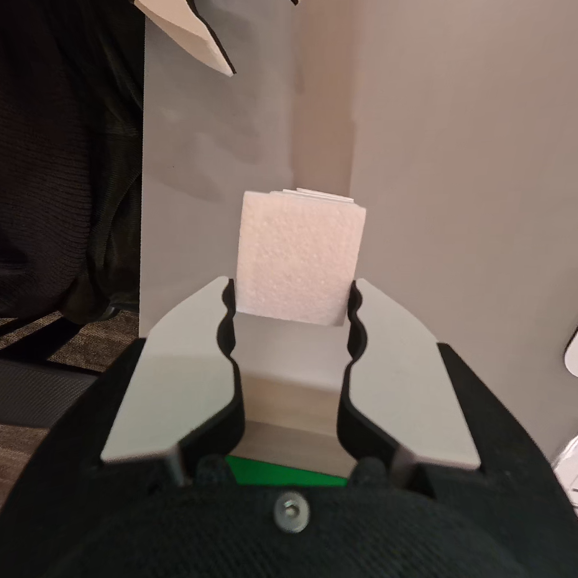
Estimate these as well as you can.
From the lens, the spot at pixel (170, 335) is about 9 centimeters away.
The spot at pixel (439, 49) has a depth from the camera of 26 centimeters.
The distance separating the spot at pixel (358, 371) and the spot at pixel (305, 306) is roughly 5 centimeters.
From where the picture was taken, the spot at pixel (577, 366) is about 32 centimeters away.
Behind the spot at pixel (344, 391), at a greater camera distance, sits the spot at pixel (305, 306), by 5 centimeters.
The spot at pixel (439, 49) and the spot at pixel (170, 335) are 31 centimeters apart.
